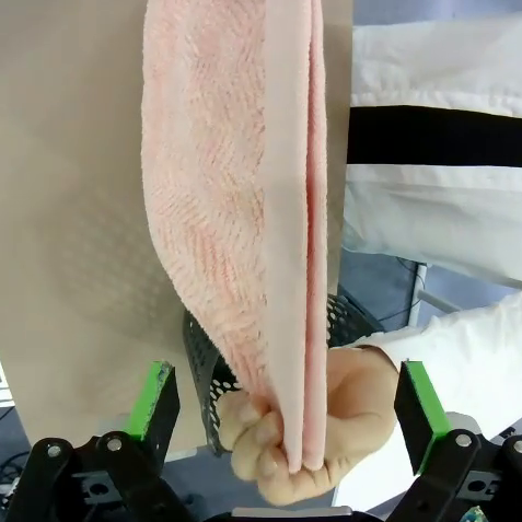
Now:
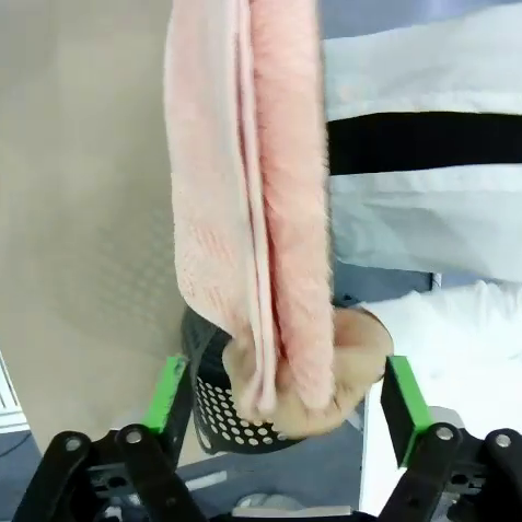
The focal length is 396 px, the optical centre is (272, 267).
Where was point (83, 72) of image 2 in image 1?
[104, 40]
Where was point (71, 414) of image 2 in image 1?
[61, 394]
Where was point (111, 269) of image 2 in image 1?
[114, 253]
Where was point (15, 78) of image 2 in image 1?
[29, 39]
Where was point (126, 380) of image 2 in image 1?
[120, 366]
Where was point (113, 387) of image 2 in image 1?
[106, 373]
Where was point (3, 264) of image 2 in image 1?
[0, 240]
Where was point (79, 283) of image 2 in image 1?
[79, 265]
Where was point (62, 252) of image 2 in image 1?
[65, 231]
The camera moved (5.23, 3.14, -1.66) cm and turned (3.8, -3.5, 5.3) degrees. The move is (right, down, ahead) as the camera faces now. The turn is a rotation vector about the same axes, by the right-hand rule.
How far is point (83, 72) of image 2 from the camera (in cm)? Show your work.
Same point in image 1: (104, 40)
Lens distortion: too large to triangulate
Depth by eye ~ 48.7 cm
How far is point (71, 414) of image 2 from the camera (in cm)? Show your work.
Same point in image 1: (61, 394)
Lens distortion: too large to triangulate
Depth by eye ~ 58.9 cm
